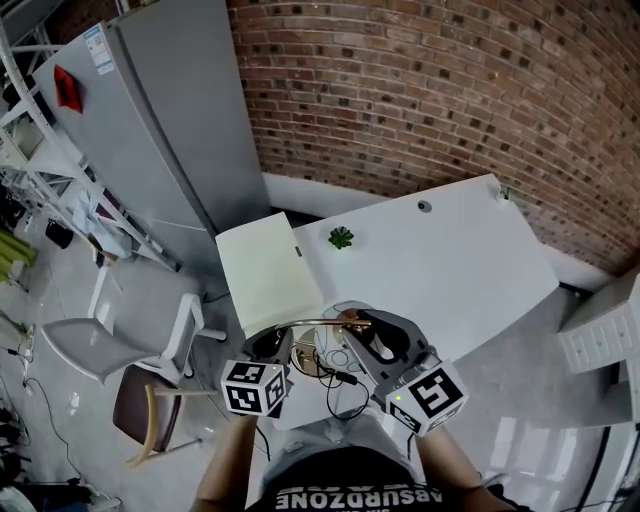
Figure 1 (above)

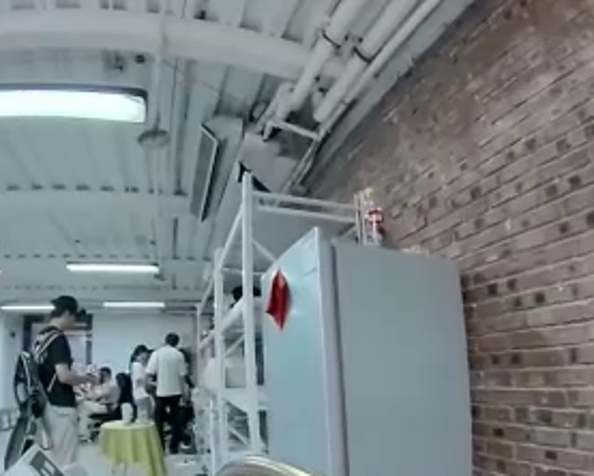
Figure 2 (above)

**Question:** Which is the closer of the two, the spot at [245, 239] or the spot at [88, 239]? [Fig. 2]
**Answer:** The spot at [245, 239].

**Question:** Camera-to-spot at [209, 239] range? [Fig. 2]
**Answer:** 427cm.

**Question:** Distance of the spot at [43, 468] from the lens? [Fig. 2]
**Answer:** 13cm.

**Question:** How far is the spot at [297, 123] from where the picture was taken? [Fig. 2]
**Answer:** 205cm.

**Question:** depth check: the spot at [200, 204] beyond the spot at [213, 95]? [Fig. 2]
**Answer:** Yes.

